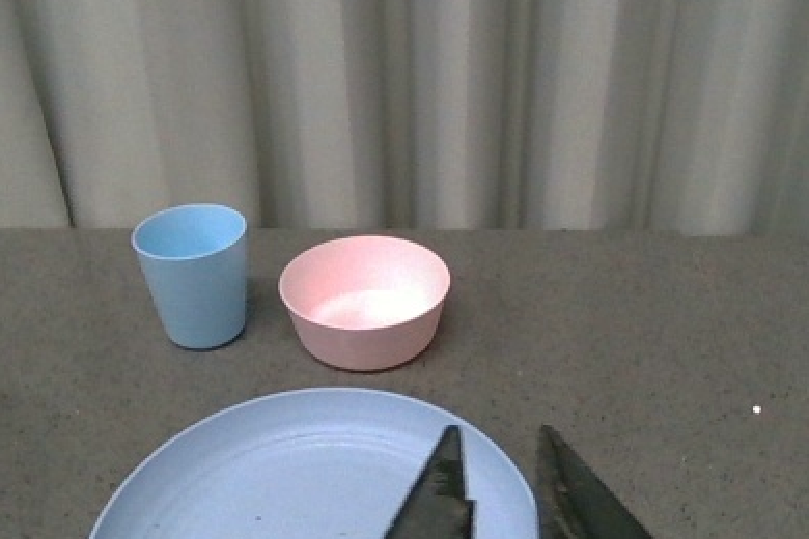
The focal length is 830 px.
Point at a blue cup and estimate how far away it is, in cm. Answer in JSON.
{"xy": [210, 276], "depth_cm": 54.5}
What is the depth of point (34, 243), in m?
0.72
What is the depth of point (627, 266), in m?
0.68
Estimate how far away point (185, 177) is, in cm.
70.6
